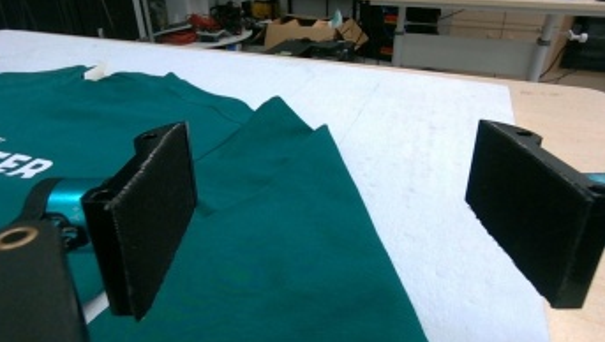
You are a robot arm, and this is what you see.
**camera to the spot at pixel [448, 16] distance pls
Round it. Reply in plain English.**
Depth: 2.03 m.

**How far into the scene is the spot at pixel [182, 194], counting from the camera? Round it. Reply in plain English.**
Its depth is about 0.10 m.

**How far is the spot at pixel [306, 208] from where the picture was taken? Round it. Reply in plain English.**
The camera is 0.20 m from the spot at pixel [306, 208].

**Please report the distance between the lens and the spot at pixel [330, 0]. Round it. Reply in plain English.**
The spot at pixel [330, 0] sits about 2.98 m away.

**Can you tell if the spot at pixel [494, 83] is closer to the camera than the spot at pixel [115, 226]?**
No.

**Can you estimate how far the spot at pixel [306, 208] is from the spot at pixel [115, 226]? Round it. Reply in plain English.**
It comes to 0.13 m.

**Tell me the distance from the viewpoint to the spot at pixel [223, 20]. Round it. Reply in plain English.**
Roughly 2.73 m from the viewpoint.

